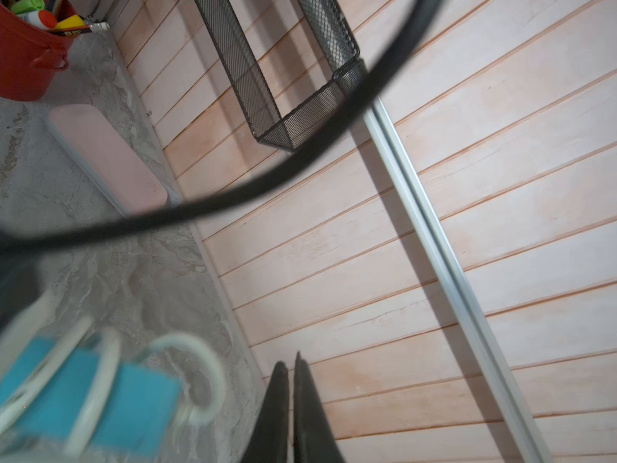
From the camera, how far is the spot at 521,268 in meters? Return JSON.
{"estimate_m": 0.353}
Taking 0.1 m as the threshold, is the pink case at pixel 106,157 beyond it from the camera? Return JSON.
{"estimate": true}
Give me the depth of the spot at 326,338. I need it in meters. Return JSON.
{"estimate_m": 0.467}
